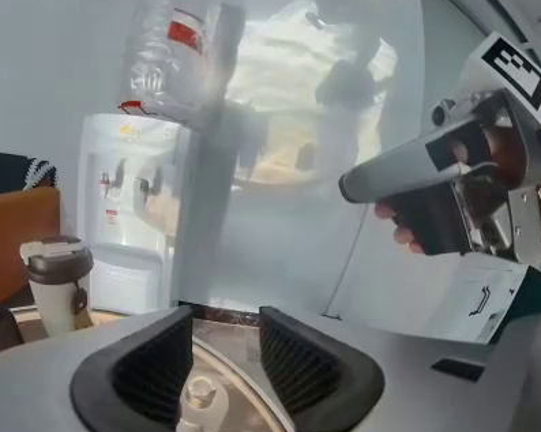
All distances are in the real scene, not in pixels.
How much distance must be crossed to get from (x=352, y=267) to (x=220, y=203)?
2.190 feet

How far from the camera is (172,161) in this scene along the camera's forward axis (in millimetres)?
445

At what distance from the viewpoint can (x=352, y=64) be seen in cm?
76.5

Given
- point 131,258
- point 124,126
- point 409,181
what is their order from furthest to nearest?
point 131,258 → point 124,126 → point 409,181

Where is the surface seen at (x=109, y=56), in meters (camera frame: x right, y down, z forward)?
(-0.631, -0.670, 0.547)

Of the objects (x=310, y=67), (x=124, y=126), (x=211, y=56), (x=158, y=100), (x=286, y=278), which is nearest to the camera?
(x=124, y=126)

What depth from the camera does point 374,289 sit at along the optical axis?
0.808m

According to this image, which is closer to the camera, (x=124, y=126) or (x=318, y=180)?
(x=124, y=126)

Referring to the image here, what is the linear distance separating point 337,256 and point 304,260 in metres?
0.162

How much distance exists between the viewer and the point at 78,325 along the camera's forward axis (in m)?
0.167

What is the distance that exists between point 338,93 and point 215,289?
100.7 cm

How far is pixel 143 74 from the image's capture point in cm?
39.7

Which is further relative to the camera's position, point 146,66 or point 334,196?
point 334,196

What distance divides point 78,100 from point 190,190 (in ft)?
2.256

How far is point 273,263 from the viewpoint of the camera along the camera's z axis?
909 millimetres

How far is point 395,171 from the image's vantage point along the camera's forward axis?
0.120m

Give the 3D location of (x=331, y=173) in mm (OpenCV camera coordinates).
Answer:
(260, -175, 860)

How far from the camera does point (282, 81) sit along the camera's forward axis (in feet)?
2.389

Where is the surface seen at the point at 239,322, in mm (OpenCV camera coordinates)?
(-143, 539, 970)

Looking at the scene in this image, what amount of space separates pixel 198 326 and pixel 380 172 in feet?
3.381

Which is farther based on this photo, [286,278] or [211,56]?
[286,278]

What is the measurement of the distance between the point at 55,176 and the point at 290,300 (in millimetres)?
1265

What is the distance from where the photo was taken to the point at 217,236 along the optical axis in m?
0.828
